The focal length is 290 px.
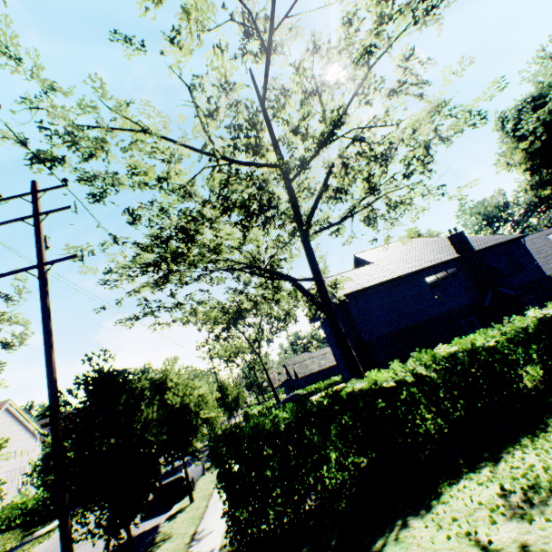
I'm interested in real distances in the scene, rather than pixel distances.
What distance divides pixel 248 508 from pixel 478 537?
538cm

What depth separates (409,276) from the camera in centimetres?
2151

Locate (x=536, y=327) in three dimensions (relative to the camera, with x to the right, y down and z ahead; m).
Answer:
(8.99, 1.78, 10.17)

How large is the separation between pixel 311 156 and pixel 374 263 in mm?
16490

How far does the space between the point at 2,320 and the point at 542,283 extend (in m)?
39.5

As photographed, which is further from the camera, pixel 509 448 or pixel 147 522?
pixel 147 522

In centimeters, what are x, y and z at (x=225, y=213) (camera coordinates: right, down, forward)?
(-192, -236, 1102)

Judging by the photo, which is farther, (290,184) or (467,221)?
(467,221)

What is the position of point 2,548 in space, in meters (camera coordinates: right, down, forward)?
(-18.13, 18.06, 18.71)

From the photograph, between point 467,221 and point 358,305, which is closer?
point 358,305

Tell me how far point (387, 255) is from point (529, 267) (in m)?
10.1

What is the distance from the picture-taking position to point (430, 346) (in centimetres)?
1972

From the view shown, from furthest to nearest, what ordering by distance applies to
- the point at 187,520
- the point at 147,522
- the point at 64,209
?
the point at 147,522, the point at 187,520, the point at 64,209

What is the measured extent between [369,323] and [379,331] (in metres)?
0.79

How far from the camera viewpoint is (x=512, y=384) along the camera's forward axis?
951cm

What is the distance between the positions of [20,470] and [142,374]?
129 feet

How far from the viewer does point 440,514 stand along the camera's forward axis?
5924mm

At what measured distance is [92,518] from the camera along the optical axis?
1881 centimetres

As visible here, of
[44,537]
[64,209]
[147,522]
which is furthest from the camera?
[44,537]

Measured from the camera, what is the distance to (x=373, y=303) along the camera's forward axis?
2058 centimetres

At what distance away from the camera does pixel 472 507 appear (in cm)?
572

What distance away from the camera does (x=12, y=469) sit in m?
32.4

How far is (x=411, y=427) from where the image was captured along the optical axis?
885 cm
